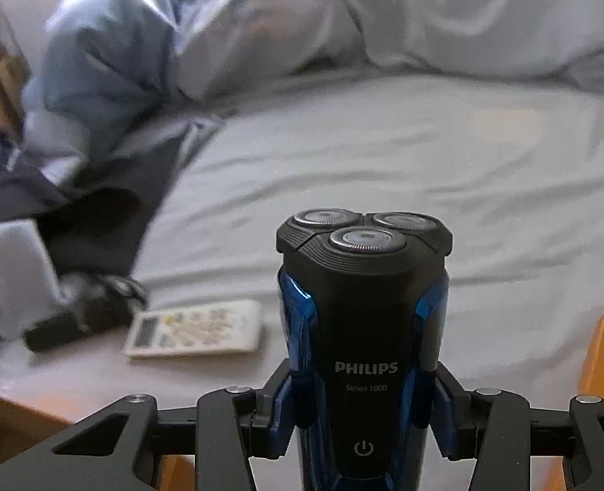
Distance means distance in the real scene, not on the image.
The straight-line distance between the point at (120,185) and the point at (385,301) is 49.7 centimeters.
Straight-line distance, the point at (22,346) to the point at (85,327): 11.3 centimeters.
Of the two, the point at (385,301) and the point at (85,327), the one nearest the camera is the point at (385,301).
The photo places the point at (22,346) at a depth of 44.2 centimeters.
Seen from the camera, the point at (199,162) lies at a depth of 59.7 centimeters.
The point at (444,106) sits 55.7 centimeters from the camera.
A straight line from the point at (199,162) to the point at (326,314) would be 53.3 centimeters long.
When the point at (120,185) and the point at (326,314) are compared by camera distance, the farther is the point at (120,185).
